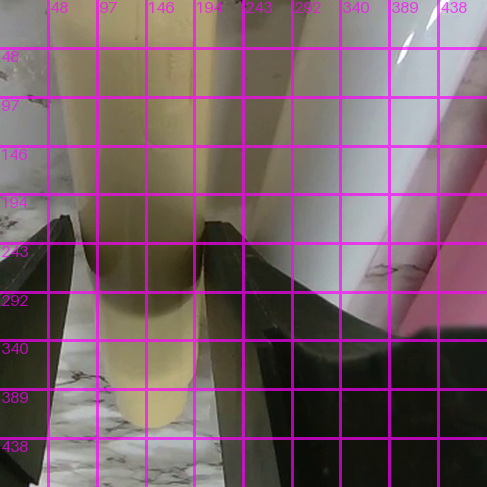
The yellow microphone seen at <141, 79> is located 6 cm from the end effector's fingertips.
